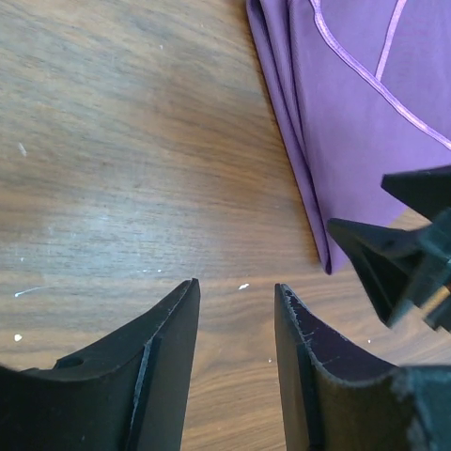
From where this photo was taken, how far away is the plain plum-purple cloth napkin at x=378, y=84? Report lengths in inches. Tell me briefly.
I'd estimate 12.3 inches.
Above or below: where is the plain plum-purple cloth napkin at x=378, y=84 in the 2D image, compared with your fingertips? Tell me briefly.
In the 2D image, the plain plum-purple cloth napkin at x=378, y=84 is above the fingertips.
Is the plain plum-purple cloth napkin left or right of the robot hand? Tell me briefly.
Easy: right.
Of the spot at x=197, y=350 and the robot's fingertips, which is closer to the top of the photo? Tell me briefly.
The robot's fingertips are nearer the top of the photo than the spot at x=197, y=350.
